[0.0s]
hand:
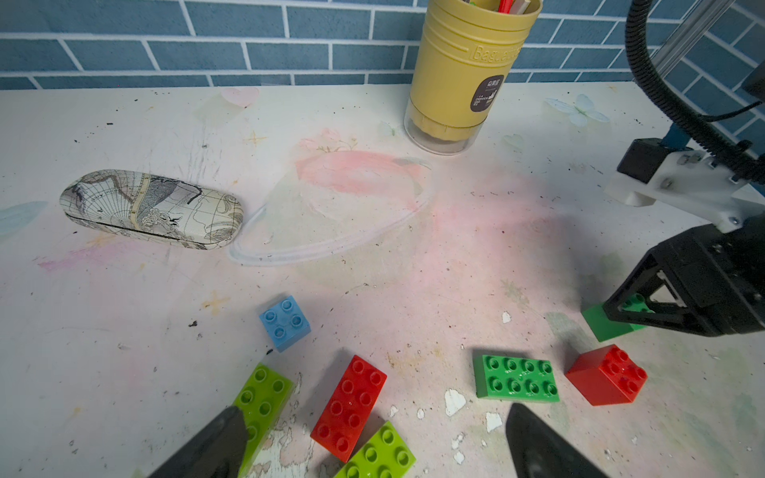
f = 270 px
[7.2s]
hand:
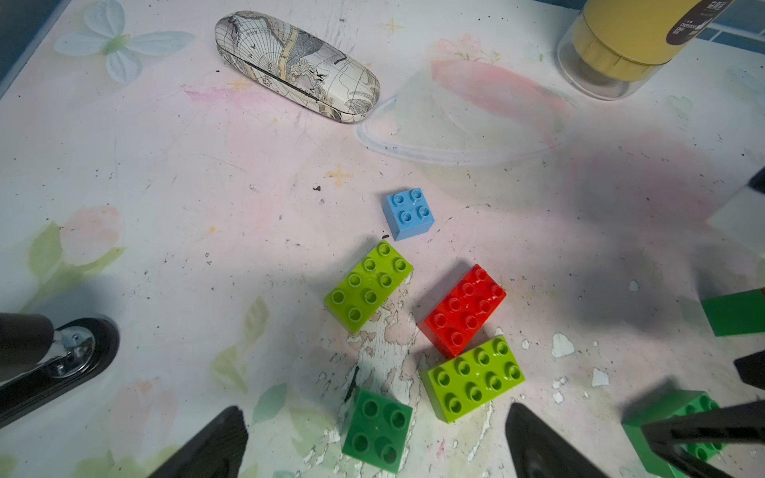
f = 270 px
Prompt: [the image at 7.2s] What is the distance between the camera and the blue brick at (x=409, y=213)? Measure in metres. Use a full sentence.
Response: Along the camera's viewing axis, the blue brick at (x=409, y=213) is 0.215 metres out.

